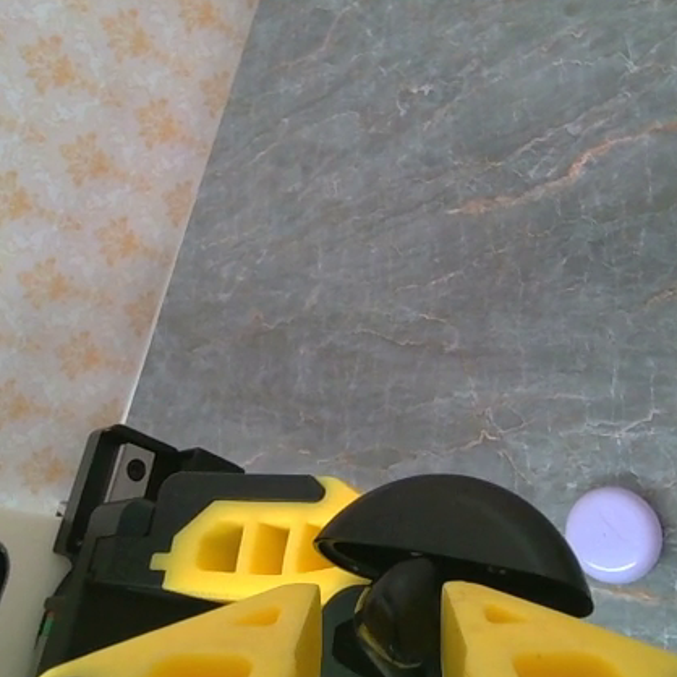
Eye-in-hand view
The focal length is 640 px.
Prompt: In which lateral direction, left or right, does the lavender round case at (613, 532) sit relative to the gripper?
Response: right

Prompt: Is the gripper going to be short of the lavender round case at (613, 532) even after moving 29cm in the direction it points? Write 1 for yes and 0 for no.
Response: 0

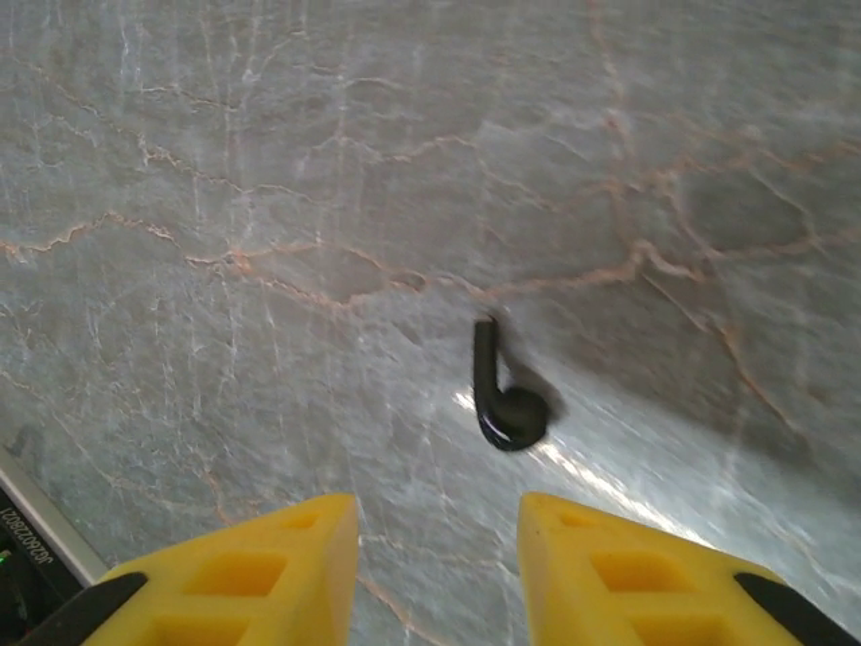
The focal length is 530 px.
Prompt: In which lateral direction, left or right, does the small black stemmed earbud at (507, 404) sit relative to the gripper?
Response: right

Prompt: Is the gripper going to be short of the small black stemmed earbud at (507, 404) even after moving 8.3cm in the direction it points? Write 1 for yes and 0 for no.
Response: 0

